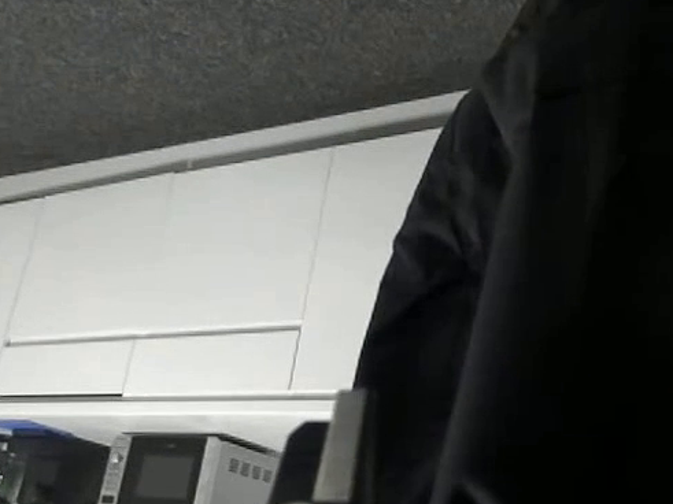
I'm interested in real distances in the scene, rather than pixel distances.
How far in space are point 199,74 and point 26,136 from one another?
846mm

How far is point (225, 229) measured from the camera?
107.59 inches

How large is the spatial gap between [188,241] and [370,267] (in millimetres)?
685

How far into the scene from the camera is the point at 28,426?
316.7 cm

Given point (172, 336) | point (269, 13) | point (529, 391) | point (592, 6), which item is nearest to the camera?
point (529, 391)

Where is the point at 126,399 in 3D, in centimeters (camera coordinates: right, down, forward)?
(-58.1, 41.8, 269.0)

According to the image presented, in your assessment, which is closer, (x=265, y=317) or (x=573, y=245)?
(x=573, y=245)

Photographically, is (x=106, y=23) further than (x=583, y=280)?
Yes

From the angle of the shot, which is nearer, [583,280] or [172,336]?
[583,280]

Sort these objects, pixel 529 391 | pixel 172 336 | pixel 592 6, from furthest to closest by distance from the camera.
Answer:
pixel 172 336 → pixel 592 6 → pixel 529 391

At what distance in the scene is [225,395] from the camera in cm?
247.6

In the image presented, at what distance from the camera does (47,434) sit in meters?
3.18

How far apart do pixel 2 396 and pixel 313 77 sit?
1414mm

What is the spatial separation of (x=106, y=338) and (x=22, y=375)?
0.35 meters

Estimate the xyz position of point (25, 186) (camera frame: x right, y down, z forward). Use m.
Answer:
(-1.078, -0.221, 3.453)

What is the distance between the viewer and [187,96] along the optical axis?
9.192 feet

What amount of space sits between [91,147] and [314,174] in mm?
974

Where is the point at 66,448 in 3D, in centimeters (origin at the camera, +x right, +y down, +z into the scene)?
(-87.5, 65.0, 315.0)

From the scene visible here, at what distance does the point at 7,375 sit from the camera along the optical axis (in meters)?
3.05

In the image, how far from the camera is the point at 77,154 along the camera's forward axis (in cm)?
329.5

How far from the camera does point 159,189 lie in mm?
2977

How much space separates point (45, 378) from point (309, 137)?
1.09 m

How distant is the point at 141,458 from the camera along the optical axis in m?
2.82
